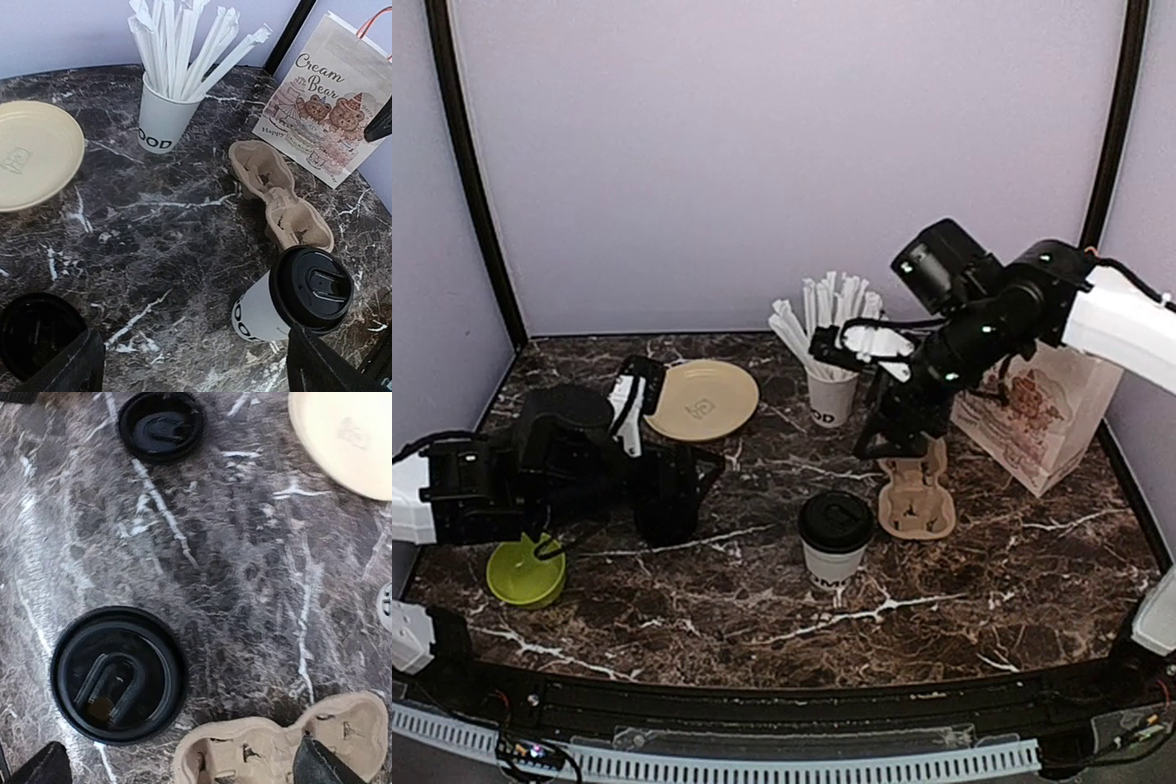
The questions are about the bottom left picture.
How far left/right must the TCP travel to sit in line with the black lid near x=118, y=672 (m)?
left 0.037 meters
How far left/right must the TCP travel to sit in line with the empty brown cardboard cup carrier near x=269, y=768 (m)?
right 0.081 meters
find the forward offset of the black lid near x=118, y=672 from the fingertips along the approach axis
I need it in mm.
87 millimeters
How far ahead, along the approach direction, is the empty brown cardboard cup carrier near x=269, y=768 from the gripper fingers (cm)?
11.5 centimeters
